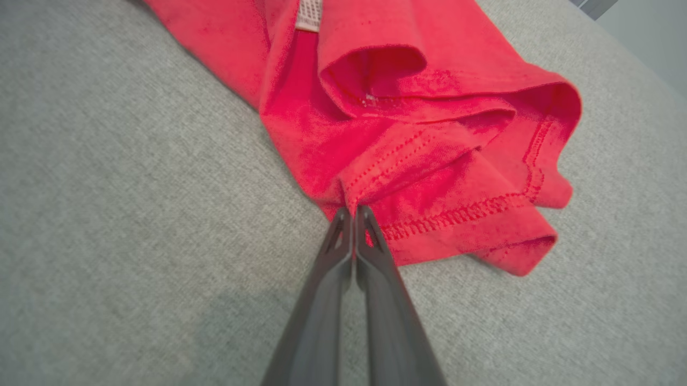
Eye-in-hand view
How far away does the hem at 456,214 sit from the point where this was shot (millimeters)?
Depth: 99 millimeters.

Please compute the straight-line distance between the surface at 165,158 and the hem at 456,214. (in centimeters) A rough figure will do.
Close to 12 centimeters.

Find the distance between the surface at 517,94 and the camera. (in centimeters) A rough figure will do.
I'd estimate 13 centimeters.

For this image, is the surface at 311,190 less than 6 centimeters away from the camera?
no

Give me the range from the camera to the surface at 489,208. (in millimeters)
I'd say 97 millimeters.

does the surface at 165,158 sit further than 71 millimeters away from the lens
yes

